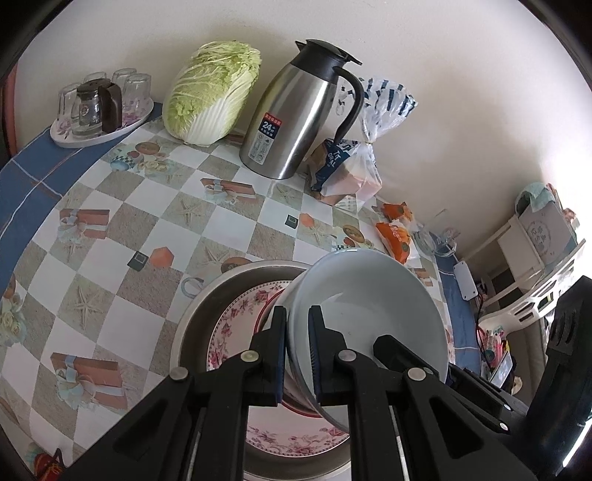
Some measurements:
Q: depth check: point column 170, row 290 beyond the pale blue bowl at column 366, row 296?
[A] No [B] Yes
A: [B] Yes
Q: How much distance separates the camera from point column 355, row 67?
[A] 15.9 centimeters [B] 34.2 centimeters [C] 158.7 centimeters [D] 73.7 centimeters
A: [B] 34.2 centimeters
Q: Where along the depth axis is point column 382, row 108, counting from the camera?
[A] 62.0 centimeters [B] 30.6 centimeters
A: [B] 30.6 centimeters
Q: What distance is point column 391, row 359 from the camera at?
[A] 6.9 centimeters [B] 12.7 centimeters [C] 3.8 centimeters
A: [B] 12.7 centimeters
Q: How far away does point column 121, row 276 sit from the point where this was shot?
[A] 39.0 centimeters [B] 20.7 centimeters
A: [B] 20.7 centimeters
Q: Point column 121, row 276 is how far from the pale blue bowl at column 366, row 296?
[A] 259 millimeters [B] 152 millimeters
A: [A] 259 millimeters
